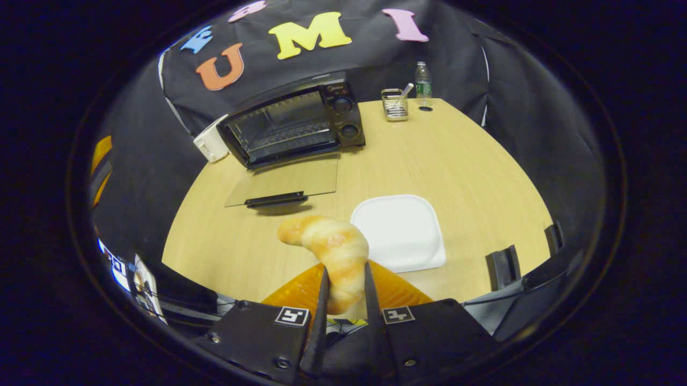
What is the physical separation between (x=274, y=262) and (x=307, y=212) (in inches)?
5.10

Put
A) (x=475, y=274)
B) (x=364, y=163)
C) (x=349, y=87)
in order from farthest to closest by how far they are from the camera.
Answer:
1. (x=364, y=163)
2. (x=349, y=87)
3. (x=475, y=274)

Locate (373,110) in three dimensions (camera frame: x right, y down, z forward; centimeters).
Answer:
(10.8, -38.6, 58.8)

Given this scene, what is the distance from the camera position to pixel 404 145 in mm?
407

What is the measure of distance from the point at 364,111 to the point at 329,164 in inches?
14.19

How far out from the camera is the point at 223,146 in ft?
1.86

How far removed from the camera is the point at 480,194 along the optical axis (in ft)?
0.87

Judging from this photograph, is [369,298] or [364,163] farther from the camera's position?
[364,163]

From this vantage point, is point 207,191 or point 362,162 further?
point 207,191

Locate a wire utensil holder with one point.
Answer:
(394, 103)

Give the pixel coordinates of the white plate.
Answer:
(400, 231)

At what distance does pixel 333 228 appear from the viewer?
0.445 ft

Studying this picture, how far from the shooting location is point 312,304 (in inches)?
3.04

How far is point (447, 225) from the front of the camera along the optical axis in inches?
9.87

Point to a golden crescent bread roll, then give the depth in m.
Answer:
[328,252], 0.126 m

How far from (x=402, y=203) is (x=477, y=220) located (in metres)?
0.15

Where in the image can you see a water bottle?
(423, 83)

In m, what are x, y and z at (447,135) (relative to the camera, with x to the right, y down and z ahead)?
(0.294, -0.201, 0.401)

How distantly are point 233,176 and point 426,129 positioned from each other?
2.085 feet

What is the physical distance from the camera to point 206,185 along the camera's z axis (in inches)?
19.69

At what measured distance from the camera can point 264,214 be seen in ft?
1.16

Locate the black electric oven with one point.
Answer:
(293,128)
